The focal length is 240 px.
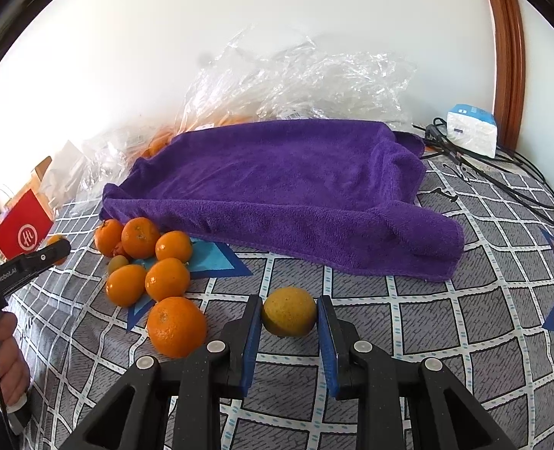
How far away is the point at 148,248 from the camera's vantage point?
194mm

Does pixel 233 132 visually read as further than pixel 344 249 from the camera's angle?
Yes

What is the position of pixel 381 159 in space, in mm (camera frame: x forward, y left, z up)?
(215, -104, 68)

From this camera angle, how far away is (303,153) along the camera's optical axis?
11.62 inches

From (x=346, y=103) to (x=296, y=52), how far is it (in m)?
0.143

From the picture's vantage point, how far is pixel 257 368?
0.114 metres

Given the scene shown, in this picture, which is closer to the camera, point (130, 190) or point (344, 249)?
point (344, 249)

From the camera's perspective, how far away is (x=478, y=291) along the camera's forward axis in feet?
0.358

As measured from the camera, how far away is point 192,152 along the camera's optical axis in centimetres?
36.4

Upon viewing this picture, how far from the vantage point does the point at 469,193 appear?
0.185 metres

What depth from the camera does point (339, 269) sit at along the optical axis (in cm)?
15.6

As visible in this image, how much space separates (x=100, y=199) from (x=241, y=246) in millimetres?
329

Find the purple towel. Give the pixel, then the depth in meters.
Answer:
[285,188], 0.238 meters

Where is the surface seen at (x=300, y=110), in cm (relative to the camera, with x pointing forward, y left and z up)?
(34.0, -3.5, 18.1)

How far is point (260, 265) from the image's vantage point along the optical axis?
0.569 ft

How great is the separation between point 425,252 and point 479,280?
0.052 metres

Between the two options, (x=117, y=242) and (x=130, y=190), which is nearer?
(x=117, y=242)

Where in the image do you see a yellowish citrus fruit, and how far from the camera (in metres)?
(289, 311), 0.101 metres

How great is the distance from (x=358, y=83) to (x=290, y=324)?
0.382 m
